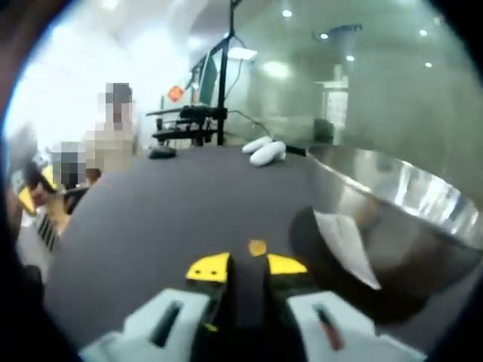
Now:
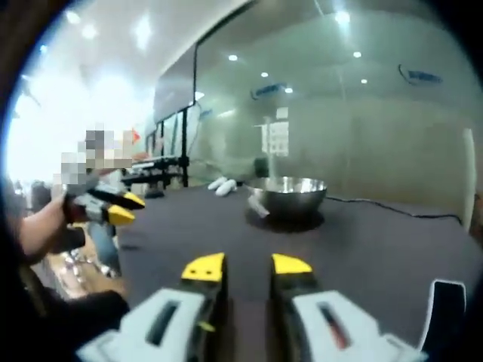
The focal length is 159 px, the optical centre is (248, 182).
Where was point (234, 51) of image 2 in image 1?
out of view
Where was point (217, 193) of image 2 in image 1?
[253, 160]
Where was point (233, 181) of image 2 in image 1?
[281, 144]
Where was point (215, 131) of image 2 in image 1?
[264, 81]
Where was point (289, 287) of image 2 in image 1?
on the gripper
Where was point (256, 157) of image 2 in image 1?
[315, 118]
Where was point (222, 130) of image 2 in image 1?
[273, 80]
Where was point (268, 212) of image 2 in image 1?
[374, 281]
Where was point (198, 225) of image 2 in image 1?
[175, 237]
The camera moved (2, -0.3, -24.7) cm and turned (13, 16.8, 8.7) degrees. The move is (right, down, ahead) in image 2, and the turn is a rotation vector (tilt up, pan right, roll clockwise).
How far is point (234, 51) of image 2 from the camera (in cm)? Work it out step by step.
Same point in image 1: out of view, so can't triangulate
Depth ≈ 84.0 cm
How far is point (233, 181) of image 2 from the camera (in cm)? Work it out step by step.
Same point in image 1: (281, 144)
Lens distortion: small
With the camera's turn undone = (281, 144) rotated by (-13, -16.8, -8.7) degrees = (230, 180)
Parallax in x = 230 − 233 = -3 px, too small to triangulate
Depth ≈ 67.5 cm
